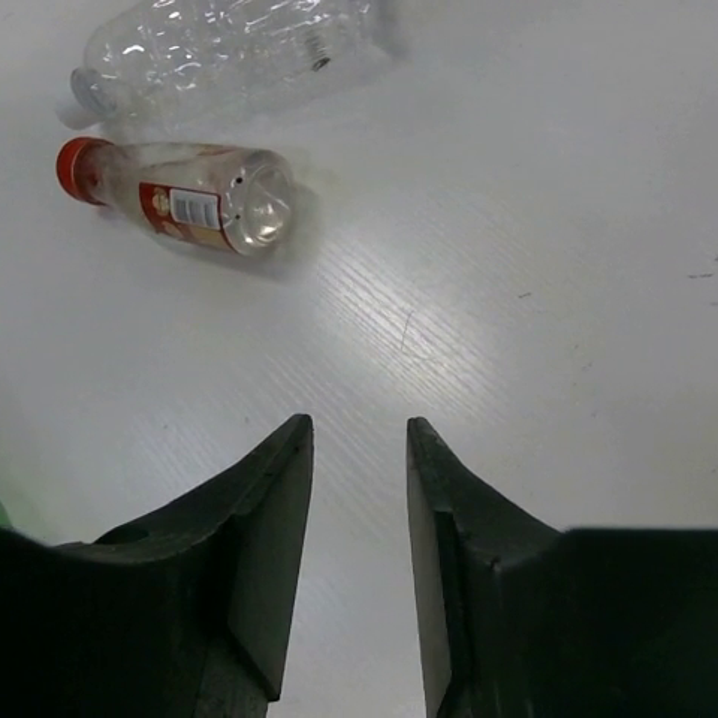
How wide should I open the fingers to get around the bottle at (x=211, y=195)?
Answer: 5.4 cm
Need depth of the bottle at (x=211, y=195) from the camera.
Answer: 29.6 cm
